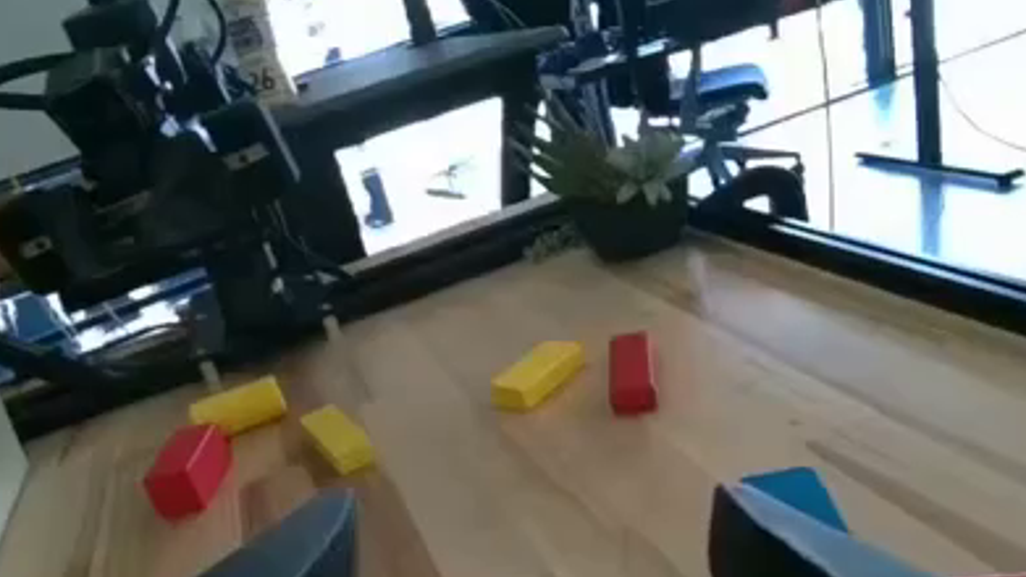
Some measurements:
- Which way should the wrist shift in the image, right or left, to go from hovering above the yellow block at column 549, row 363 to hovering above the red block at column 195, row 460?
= left
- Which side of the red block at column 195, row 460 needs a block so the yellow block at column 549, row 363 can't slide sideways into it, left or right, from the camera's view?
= right
